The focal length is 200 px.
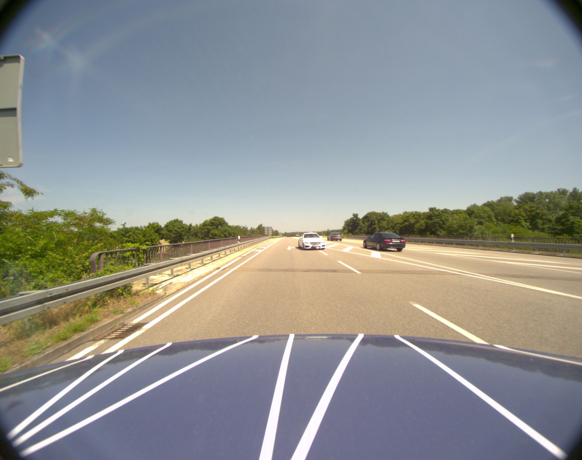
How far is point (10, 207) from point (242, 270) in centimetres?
811

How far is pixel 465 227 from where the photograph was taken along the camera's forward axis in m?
44.3

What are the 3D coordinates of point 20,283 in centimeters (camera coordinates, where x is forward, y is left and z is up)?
(554, 736, -137)

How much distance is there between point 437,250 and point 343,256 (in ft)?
32.5

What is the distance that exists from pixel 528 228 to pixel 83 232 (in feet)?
275

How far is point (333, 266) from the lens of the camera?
9495 mm

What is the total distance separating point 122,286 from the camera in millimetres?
4474

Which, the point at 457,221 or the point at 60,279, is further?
the point at 457,221

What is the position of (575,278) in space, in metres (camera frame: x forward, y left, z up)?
(6.96, -9.63, -1.56)

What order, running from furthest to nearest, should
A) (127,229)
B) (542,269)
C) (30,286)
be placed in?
(127,229) → (542,269) → (30,286)

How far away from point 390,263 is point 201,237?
74.4 meters

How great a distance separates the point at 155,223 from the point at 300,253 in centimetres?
6433

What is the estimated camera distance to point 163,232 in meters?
62.2

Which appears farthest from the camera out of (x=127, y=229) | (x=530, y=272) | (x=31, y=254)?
(x=127, y=229)

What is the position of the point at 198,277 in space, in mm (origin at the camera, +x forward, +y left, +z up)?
(7527, 3448, -1675)

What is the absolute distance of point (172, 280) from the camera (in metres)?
6.95

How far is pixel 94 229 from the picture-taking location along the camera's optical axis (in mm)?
9467

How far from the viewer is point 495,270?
817 centimetres

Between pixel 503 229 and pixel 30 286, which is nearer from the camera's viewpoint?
pixel 30 286

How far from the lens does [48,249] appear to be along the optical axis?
275 inches

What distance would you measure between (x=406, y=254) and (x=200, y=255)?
13.1 meters

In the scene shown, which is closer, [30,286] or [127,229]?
[30,286]

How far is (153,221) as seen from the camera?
210 ft
